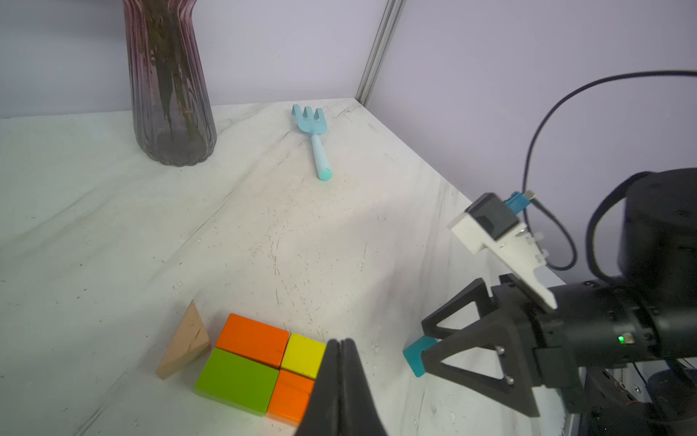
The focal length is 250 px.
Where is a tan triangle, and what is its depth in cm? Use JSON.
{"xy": [190, 344], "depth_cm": 21.0}
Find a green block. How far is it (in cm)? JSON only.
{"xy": [238, 382], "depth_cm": 20.4}
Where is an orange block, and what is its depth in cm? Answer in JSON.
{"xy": [252, 339], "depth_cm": 22.7}
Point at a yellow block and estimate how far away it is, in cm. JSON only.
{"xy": [303, 355], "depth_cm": 23.3}
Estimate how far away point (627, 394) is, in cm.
35.8
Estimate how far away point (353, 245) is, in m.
0.377
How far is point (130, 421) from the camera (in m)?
0.191
